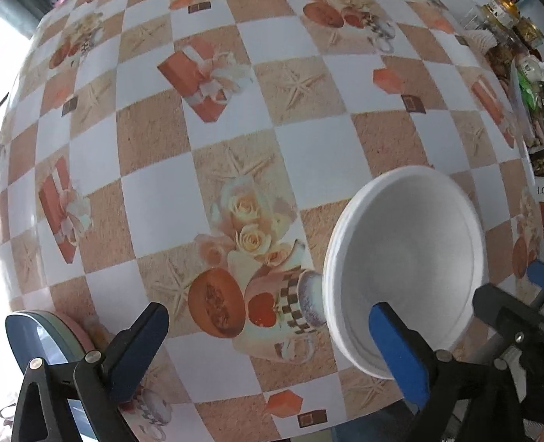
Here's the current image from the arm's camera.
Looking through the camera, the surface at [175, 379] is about 17.7 centimeters away.
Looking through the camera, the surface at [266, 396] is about 18.1 centimeters away.
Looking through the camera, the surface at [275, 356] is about 18.6 centimeters away.
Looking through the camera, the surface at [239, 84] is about 20.2 centimeters away.
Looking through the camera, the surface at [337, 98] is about 20.6 centimeters away.
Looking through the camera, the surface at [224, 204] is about 19.4 centimeters away.
